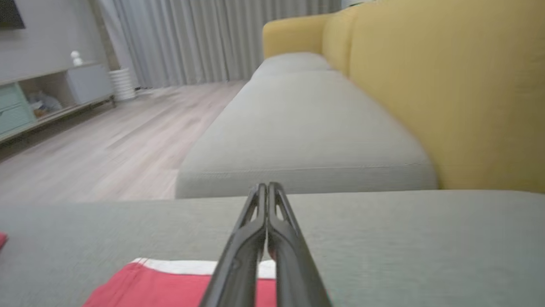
> camera to the spot at <439, 18> distance pls
0.529 metres.
> How far is the spot at <180, 89> to the spot at <67, 76>?
1.322 metres.
> The spot at <67, 76> is less than 1 metre from camera, true? Answer yes or no.
No.
> Range to the spot at <180, 89>?
3.275 metres.
> From the camera, how far is the spot at <42, 210>?
0.355 metres.
